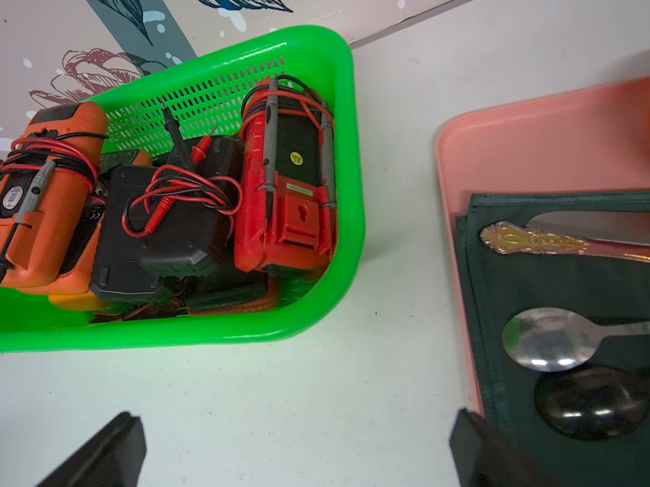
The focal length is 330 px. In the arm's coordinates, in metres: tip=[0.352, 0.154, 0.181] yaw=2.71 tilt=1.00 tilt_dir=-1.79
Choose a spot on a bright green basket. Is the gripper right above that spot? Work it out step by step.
Bright green basket: pixel (203, 88)
Going straight down, the gripper lands at: (372, 433)
Error right in the picture ≈ -0.133 m
Error up in the picture ≈ 0.299 m
Picture right, in the arm's axes = (cos(yaw), sin(yaw)) = (cos(2.71), sin(2.71)) = (-0.908, 0.418)
Picture up, in the arm's axes = (-sin(yaw), cos(yaw)) = (-0.418, -0.908)
Move = error right · picture right + error up · picture up = -0.133 · (-0.908, 0.418) + 0.299 · (-0.418, -0.908) = (-0.004, -0.327) m
New position = tip + move = (0.352, 0.154) + (-0.004, -0.327) = (0.348, -0.173) m
Length of the move = √((-0.004)² + (-0.327)²) = 0.327 m
Lined up (within 0.02 m)? 0.327 ≥ 0.02, so no
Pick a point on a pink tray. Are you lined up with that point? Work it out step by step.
Pink tray: pixel (570, 142)
Going straight down, the gripper lands at: (372, 433)
Error right in the picture ≈ 0.184 m
Error up in the picture ≈ 0.198 m
Picture right, in the arm's axes = (cos(yaw), sin(yaw)) = (cos(2.71), sin(2.71)) = (-0.908, 0.418)
Picture up, in the arm's axes = (-sin(yaw), cos(yaw)) = (-0.418, -0.908)
Move = error right · picture right + error up · picture up = 0.184 · (-0.908, 0.418) + 0.198 · (-0.418, -0.908) = (-0.250, -0.103) m
New position = tip + move = (0.352, 0.154) + (-0.250, -0.103) = (0.102, 0.051) m
Length of the move = √((-0.250)² + (-0.103)²) = 0.270 m
Lined up (within 0.02 m)? 0.270 ≥ 0.02, so no
